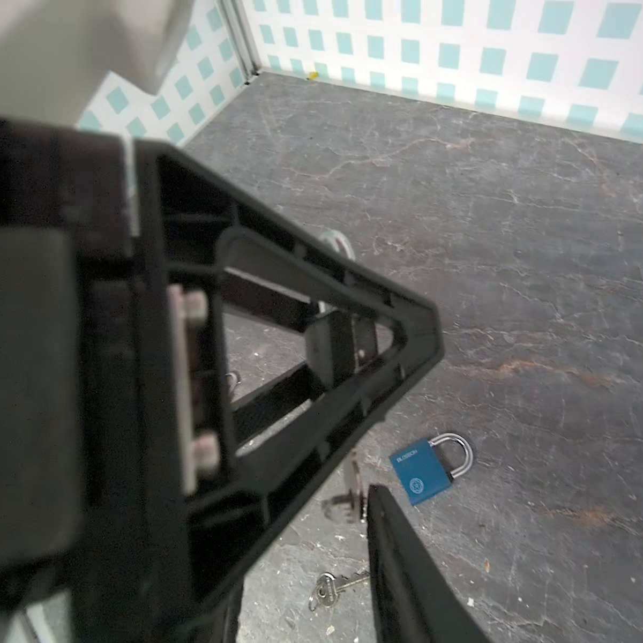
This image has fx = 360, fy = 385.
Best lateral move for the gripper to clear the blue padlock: left.
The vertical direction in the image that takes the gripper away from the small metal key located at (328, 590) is up.
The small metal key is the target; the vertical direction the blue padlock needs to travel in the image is down.
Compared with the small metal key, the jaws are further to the left in the image.
